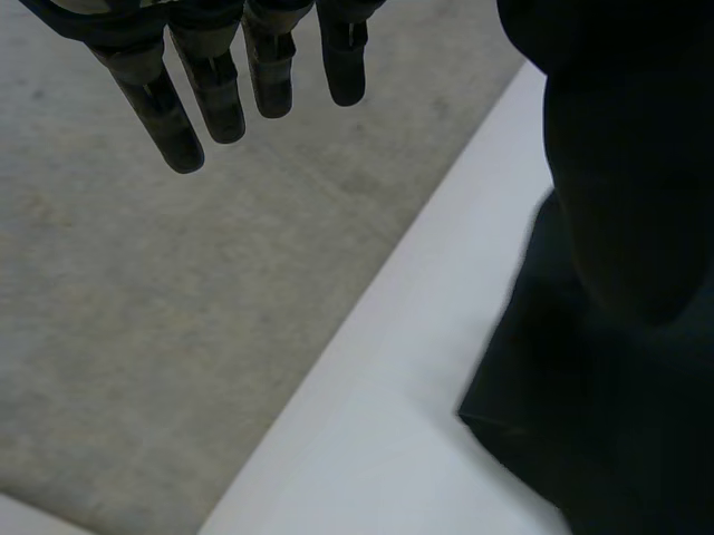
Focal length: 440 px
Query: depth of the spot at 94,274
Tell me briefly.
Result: Approximately 561mm.
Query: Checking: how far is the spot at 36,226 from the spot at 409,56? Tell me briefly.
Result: 561mm
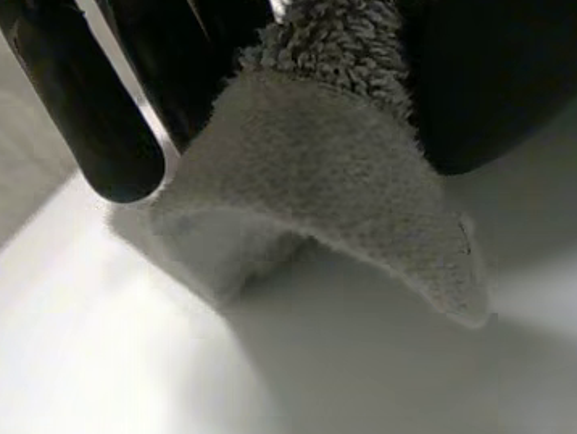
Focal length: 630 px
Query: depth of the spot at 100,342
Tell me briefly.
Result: Approximately 299mm.
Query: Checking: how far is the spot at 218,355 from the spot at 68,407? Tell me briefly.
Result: 85mm
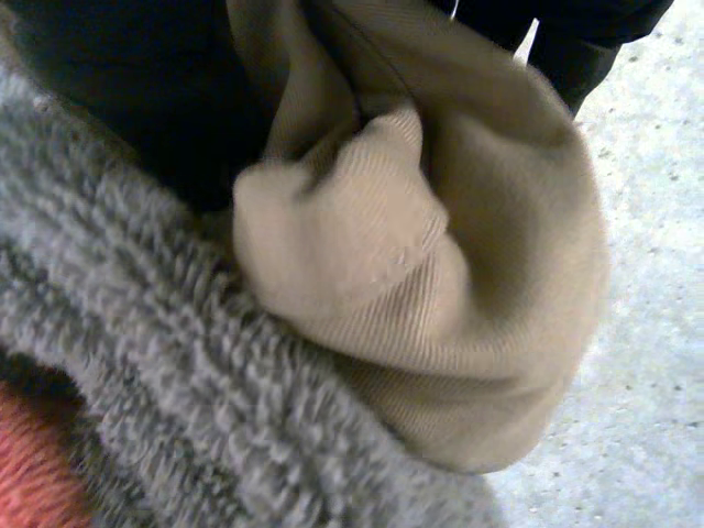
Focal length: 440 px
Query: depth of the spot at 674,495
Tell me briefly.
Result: Approximately 449mm.
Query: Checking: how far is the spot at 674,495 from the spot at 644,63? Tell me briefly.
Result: 475mm
